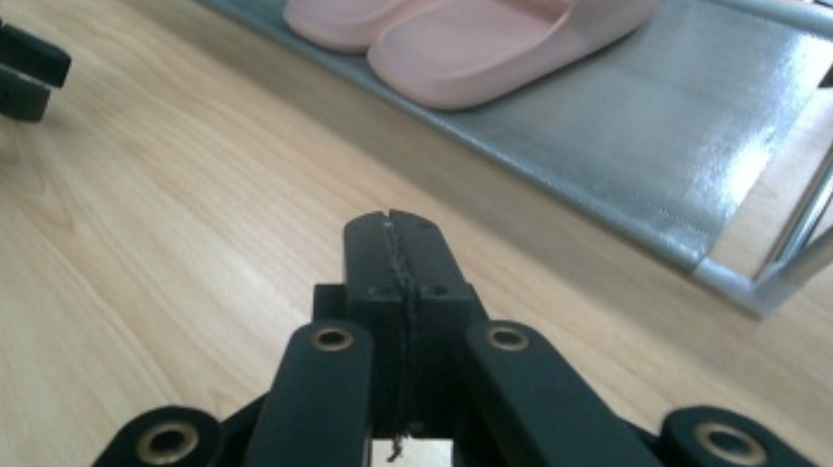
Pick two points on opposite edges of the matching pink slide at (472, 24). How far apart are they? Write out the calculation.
True size ≈ 24.6 cm
Opposite edges: (290, 24), (639, 24)
Size in the image = 639 − 290 = 349 px
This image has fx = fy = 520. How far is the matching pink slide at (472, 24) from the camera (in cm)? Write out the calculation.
Distance from the camera = focal length × true size ÷ size in the image = 520 × 24.6 ÷ 349 = 36.7 cm
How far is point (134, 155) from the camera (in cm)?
33.1
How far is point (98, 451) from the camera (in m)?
0.220
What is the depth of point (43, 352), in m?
0.251
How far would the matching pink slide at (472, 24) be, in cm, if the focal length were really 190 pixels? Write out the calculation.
Distance from the camera = focal length × true size ÷ size in the image = 190 × 24.6 ÷ 349 = 13.4 cm
